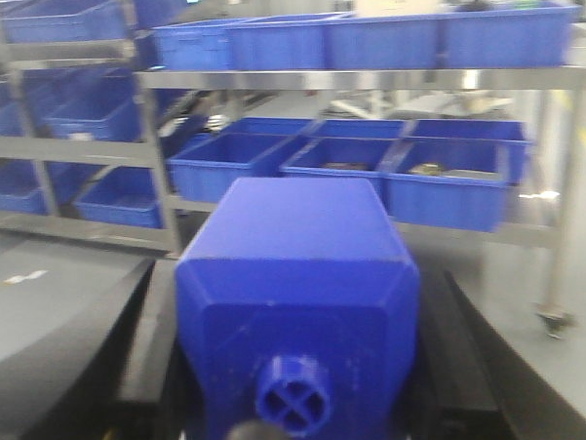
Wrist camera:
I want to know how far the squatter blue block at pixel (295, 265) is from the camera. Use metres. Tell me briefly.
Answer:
About 0.09m from the camera.
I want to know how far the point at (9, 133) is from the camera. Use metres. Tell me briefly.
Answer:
About 2.19m from the camera.
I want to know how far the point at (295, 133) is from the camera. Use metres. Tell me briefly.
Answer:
About 2.22m from the camera.
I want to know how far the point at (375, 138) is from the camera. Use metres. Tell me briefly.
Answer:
About 2.17m from the camera.
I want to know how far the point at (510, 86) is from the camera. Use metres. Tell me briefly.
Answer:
About 1.38m from the camera.
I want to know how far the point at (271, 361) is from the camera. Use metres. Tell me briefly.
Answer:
About 0.08m from the camera.
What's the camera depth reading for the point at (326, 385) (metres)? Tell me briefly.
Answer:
Depth: 0.08m.
